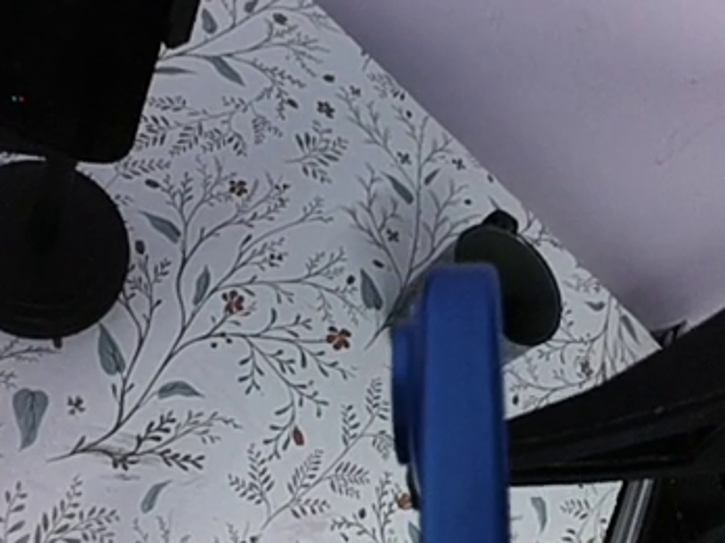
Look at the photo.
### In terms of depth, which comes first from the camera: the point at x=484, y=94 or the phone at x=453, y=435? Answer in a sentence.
Looking at the point at x=484, y=94 and the phone at x=453, y=435, the camera sits closer to the phone at x=453, y=435.

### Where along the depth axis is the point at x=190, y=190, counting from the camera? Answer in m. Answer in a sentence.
The point at x=190, y=190 has a depth from the camera of 0.473 metres.

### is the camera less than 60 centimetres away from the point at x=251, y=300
Yes.

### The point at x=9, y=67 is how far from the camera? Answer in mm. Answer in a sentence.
Measured from the camera, the point at x=9, y=67 is 230 millimetres away.

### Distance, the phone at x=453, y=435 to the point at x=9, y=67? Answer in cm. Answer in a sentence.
Measured in 3D, the distance from the phone at x=453, y=435 to the point at x=9, y=67 is 23.4 centimetres.

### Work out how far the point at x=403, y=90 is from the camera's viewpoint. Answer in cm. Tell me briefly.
The point at x=403, y=90 is at a depth of 65.2 centimetres.

